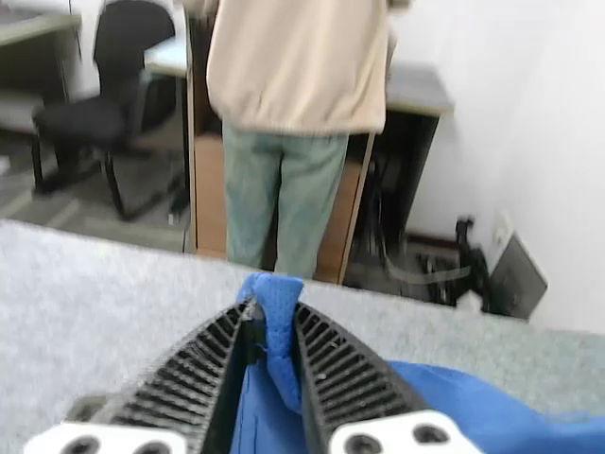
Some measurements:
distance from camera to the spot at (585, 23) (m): 1.18
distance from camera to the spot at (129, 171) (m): 2.29
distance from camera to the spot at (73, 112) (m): 1.79
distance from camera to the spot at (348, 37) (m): 0.88
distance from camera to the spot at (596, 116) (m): 1.11
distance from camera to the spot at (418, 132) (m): 1.68
